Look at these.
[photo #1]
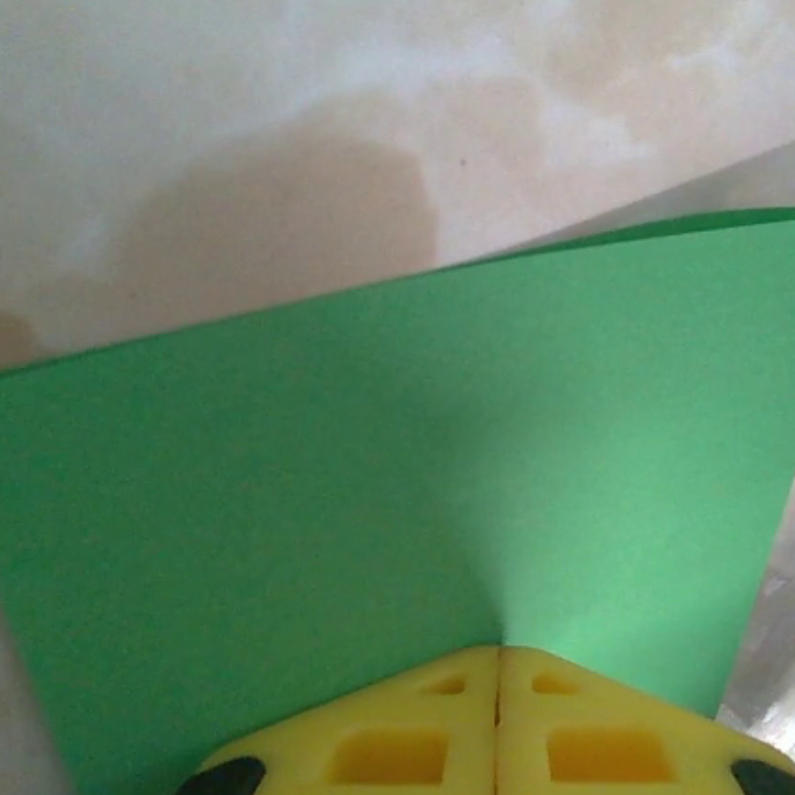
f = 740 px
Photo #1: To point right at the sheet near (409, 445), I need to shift 0.8 cm to the left and 4.0 cm up.
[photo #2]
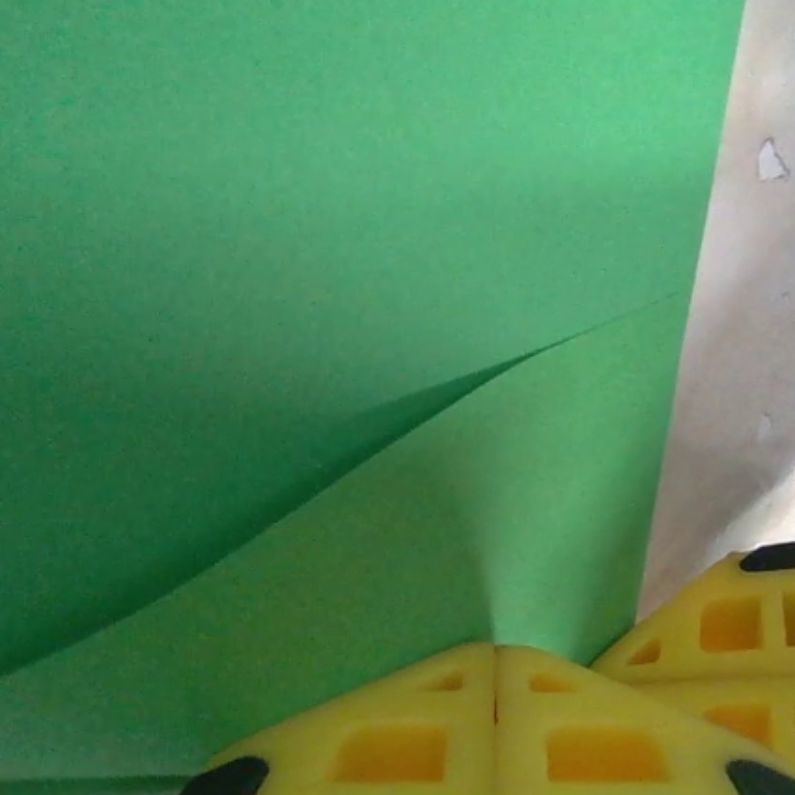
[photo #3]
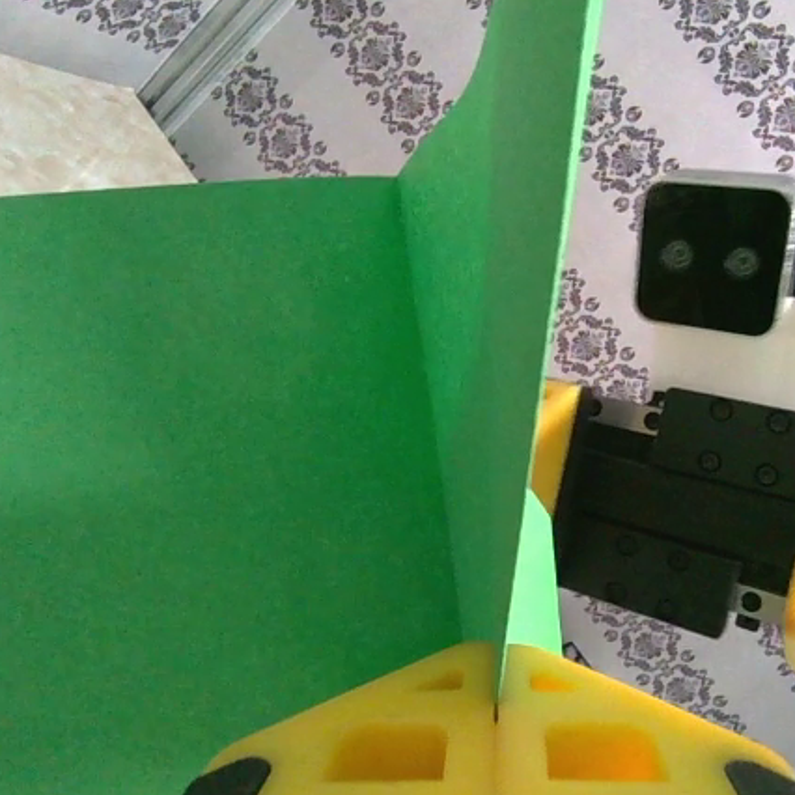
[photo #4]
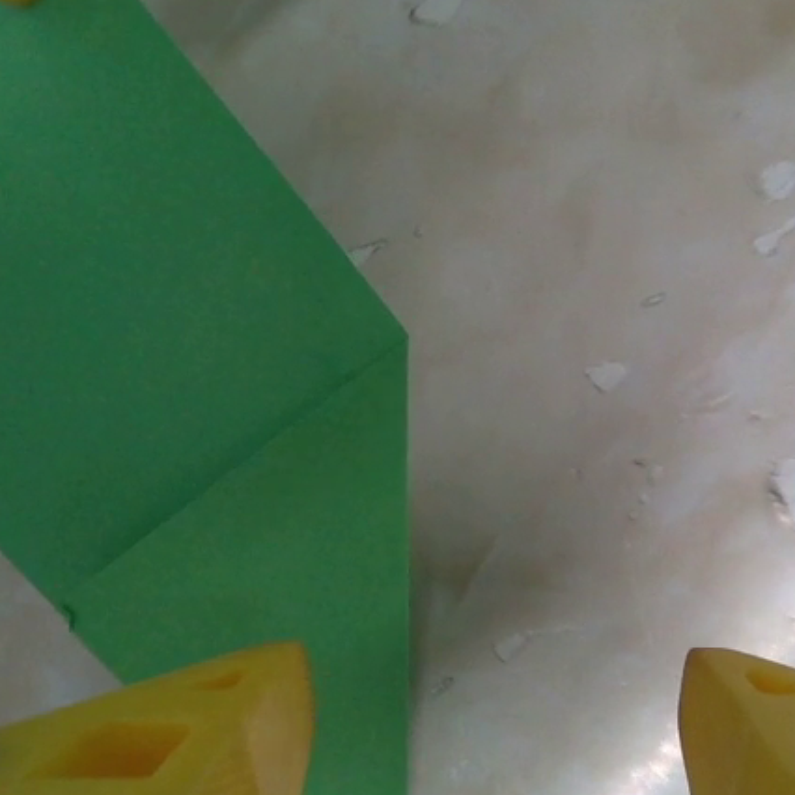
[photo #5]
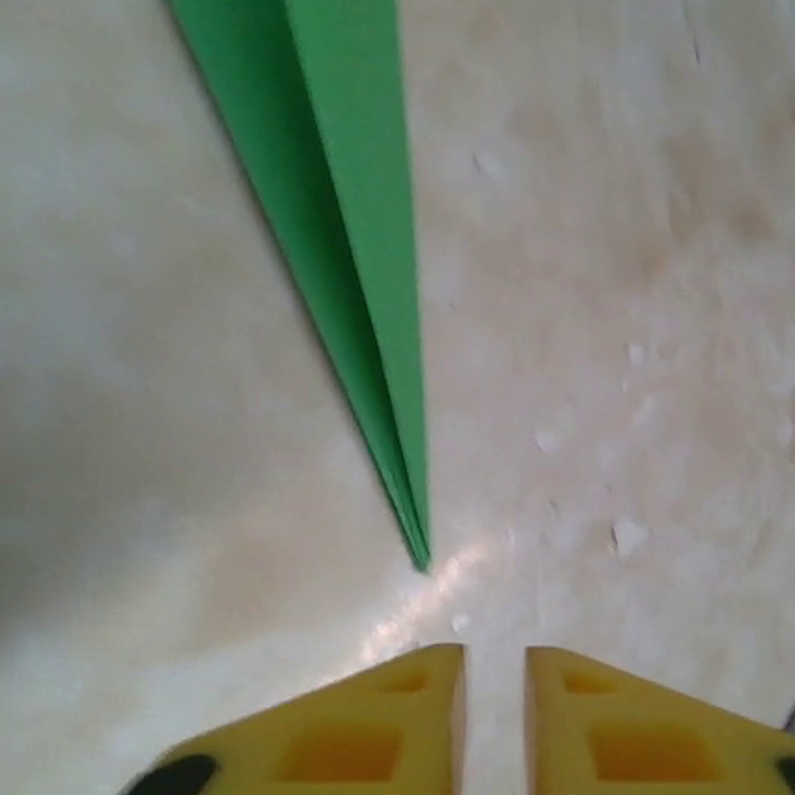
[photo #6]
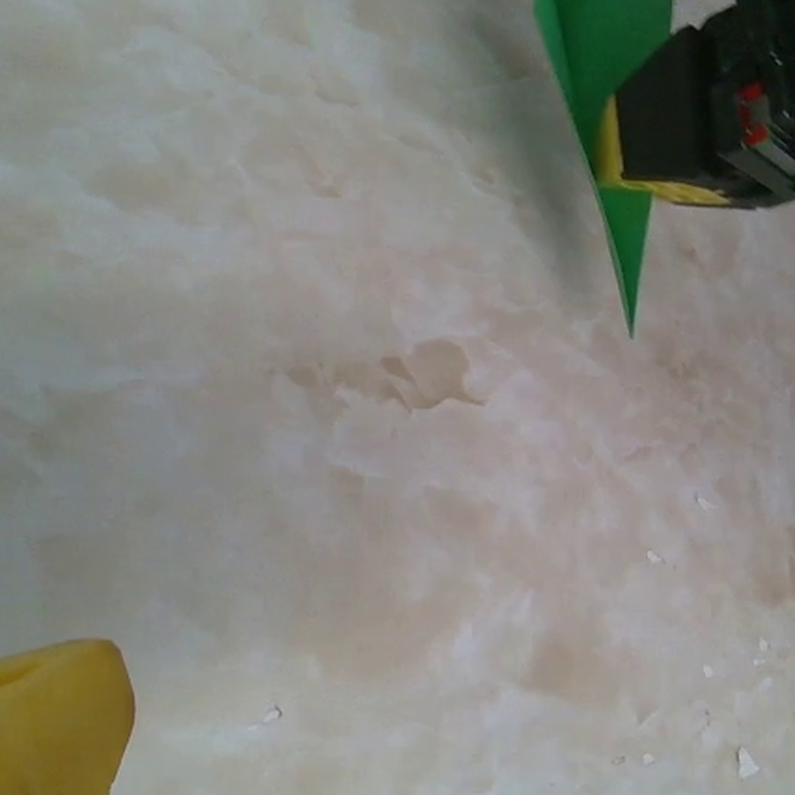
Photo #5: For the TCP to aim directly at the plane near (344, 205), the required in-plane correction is 3.2 cm to the left and 4.4 cm up.
